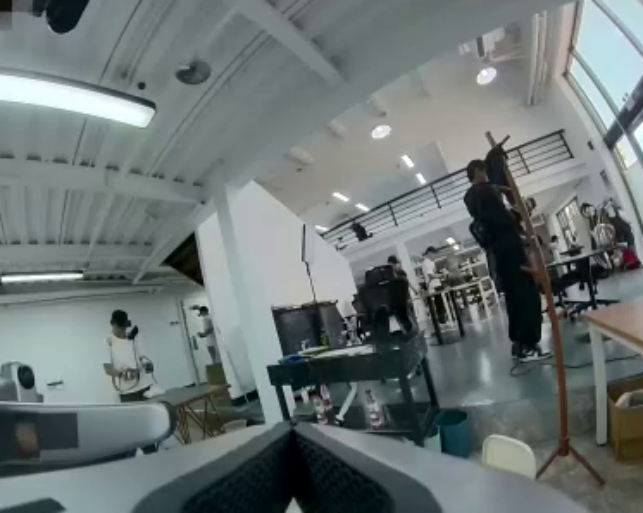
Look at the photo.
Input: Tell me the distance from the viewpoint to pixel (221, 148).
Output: 7.9 ft
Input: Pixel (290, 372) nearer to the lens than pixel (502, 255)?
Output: Yes
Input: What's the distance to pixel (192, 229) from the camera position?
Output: 10.4 ft
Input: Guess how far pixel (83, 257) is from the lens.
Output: 9.3 ft
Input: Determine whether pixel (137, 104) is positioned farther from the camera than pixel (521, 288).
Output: No
